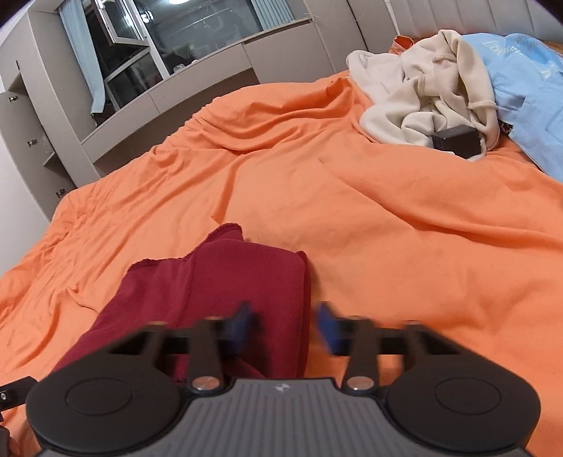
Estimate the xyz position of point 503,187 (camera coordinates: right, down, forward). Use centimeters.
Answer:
(21.6, -4.4, 18.7)

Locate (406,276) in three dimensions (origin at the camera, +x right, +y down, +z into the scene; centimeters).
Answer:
(9.2, 3.5, 17.7)

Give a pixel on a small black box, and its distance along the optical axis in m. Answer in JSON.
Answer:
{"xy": [458, 140], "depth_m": 0.279}

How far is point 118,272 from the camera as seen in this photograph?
1.340ft

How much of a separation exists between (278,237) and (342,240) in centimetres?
6.8

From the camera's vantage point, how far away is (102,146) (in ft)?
5.036

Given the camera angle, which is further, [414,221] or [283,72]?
[283,72]

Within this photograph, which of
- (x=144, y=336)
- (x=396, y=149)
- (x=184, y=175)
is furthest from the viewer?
(x=184, y=175)

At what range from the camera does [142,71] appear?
6.176 ft

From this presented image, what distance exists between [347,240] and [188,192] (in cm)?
46.1

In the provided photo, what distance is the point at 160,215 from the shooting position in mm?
536

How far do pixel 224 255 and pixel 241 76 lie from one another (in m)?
1.656

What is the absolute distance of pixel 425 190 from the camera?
0.216m

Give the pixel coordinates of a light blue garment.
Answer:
(529, 86)

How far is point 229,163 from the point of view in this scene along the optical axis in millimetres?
676

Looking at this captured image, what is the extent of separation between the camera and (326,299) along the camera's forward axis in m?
0.201

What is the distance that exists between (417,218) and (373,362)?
0.581 feet

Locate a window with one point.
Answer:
(157,51)

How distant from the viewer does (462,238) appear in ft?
0.588
